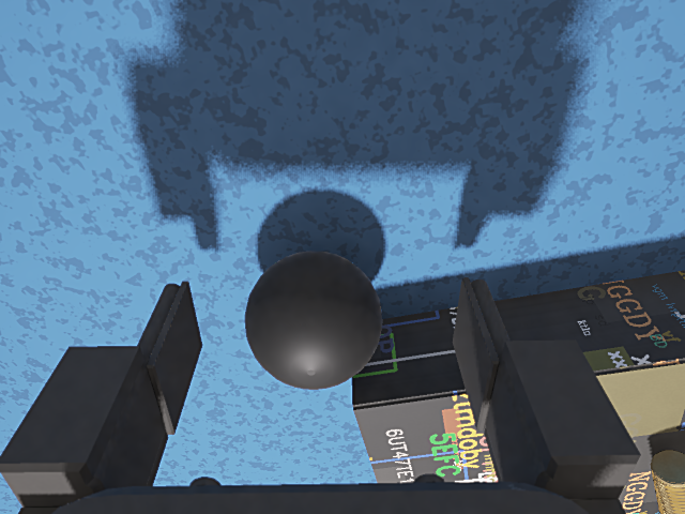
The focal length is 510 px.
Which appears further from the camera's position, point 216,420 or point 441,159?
point 216,420

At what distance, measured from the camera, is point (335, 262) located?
139 mm

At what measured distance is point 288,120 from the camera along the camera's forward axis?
132 millimetres

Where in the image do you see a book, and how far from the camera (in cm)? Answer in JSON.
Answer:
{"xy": [610, 332], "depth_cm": 15.1}

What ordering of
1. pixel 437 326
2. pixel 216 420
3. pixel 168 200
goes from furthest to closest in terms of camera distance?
1. pixel 216 420
2. pixel 437 326
3. pixel 168 200

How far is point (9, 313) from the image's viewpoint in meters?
0.172

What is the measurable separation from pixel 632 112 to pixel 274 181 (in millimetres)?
97

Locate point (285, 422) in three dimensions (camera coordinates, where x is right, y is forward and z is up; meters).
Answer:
(-0.024, 0.211, -0.069)

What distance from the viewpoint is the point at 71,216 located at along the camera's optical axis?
150 mm

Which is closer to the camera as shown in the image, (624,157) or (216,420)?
(624,157)

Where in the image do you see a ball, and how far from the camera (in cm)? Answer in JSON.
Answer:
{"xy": [313, 320], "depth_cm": 12.8}

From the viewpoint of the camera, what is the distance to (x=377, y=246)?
0.515ft

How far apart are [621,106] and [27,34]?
0.147 meters

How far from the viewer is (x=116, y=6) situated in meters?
0.116

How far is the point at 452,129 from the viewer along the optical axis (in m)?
0.134

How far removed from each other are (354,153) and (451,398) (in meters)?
0.075

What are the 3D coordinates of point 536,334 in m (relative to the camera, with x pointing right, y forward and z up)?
(0.060, 0.156, -0.024)

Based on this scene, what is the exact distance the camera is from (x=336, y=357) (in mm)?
131

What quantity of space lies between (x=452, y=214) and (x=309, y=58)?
6.0cm
